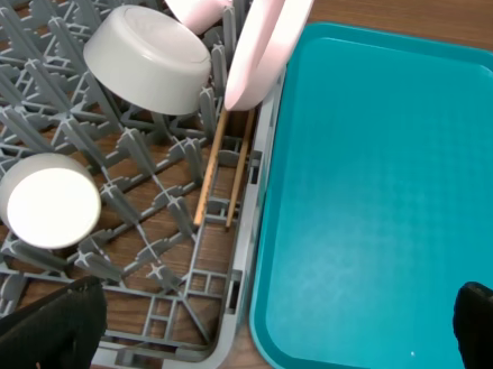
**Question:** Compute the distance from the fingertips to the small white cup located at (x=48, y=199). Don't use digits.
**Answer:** Nine inches

